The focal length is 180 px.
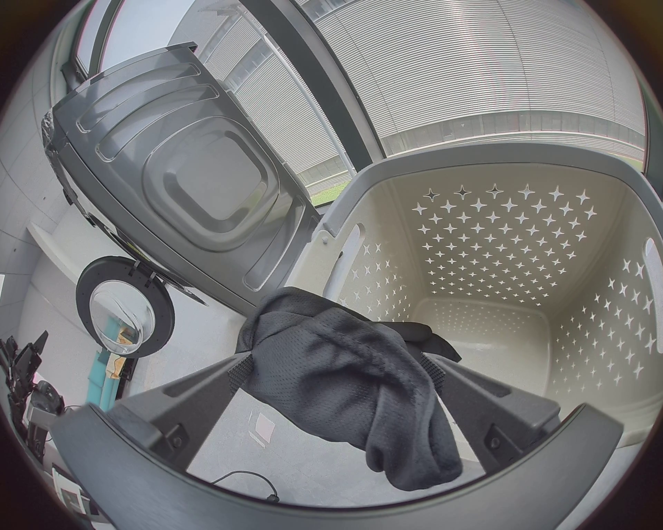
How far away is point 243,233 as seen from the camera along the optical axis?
1.150 ft

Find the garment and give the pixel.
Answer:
[345, 387]

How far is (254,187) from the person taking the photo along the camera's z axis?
0.372m

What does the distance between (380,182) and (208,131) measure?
36.5 centimetres

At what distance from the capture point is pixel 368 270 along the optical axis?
24.6cm

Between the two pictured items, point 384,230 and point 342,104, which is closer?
point 384,230

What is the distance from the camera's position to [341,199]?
0.651 ft

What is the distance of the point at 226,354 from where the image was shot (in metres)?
0.677

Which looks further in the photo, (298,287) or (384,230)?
(384,230)

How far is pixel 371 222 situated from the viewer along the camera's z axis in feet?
0.777

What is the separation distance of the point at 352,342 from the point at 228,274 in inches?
12.49

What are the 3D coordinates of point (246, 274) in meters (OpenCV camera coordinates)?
(-0.178, 0.022, 0.350)

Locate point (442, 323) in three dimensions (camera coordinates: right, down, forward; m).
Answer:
(0.257, 0.137, 0.365)

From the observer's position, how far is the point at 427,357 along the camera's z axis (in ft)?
0.292

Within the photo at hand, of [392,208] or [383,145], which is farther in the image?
[383,145]

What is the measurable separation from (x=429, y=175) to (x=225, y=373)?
0.264 metres

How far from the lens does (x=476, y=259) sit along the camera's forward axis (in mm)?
253

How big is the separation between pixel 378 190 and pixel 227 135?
0.359 meters
